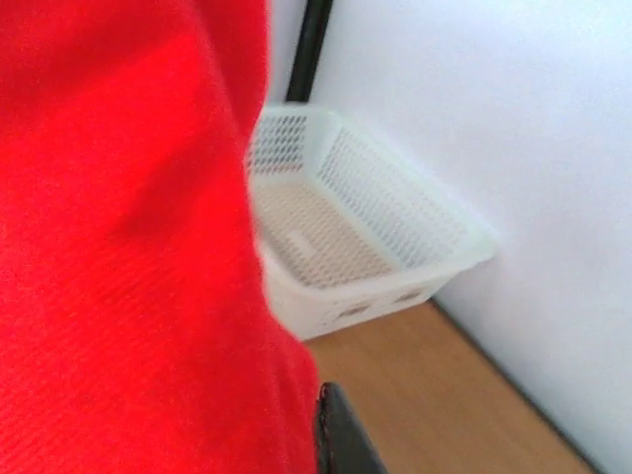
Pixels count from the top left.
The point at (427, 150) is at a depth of 60cm.
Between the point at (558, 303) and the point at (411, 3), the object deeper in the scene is the point at (411, 3).
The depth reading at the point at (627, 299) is 44cm.
